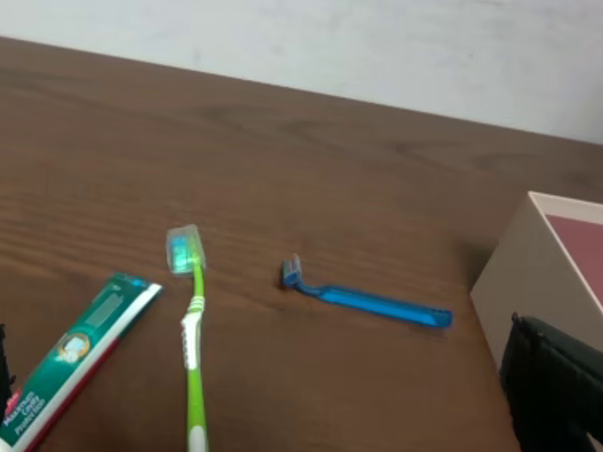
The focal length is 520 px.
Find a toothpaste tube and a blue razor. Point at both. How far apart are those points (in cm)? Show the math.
Toothpaste tube: pixel (55, 382), depth ≈ 23.9 cm
Blue razor: pixel (428, 316), depth ≈ 33.0 cm
Offset in the image plane ≈ 20.4 cm
Depth offset = 33.0 − 23.9 = 9.1 cm
Distance = √(offset in the image plane² + depth offset²) = √(20.4² + 9.1²) = 22.3 cm
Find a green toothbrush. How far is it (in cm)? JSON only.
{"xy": [186, 260], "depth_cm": 33.2}
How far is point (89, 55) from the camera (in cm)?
59.5
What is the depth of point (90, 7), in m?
0.58
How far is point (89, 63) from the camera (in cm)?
57.9
